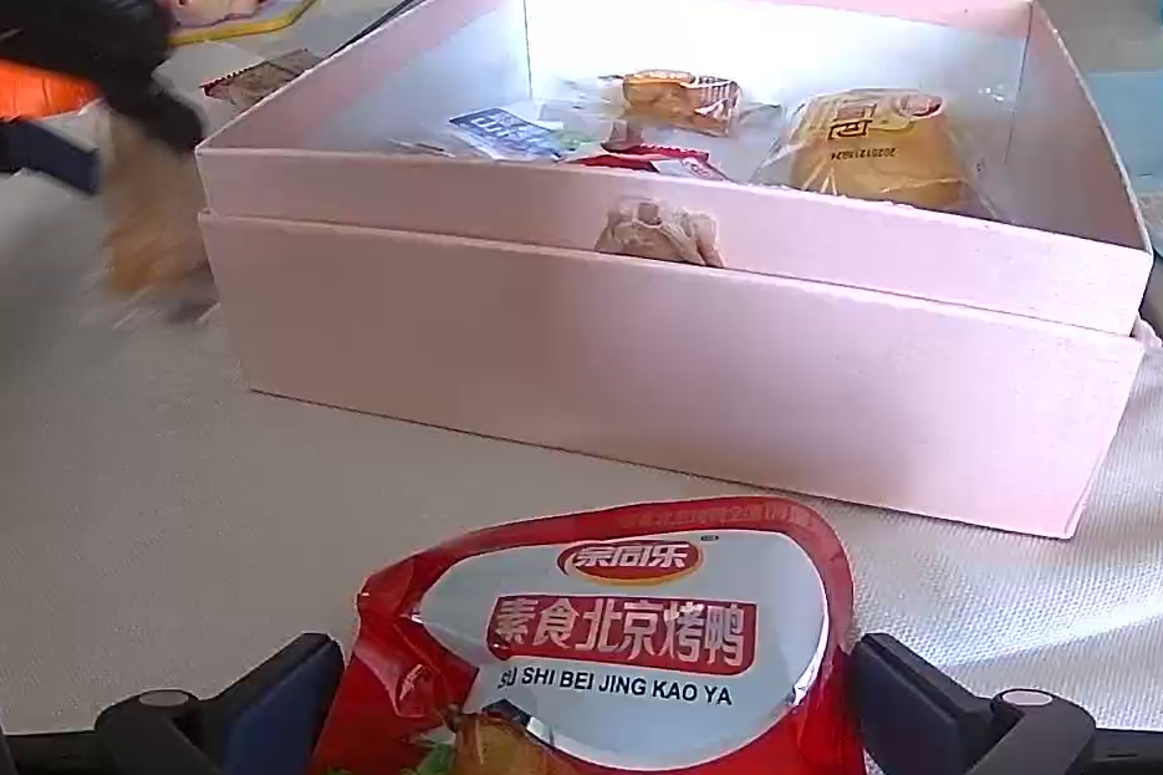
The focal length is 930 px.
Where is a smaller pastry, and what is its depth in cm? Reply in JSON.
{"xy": [681, 98], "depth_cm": 32.0}
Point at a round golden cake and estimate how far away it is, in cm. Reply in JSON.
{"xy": [867, 152], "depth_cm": 24.9}
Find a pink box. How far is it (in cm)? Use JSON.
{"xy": [681, 351], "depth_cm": 17.7}
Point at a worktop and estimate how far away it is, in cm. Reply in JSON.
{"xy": [83, 513], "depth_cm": 19.3}
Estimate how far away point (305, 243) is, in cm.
18.9
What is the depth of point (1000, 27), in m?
0.28
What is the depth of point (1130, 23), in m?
0.77
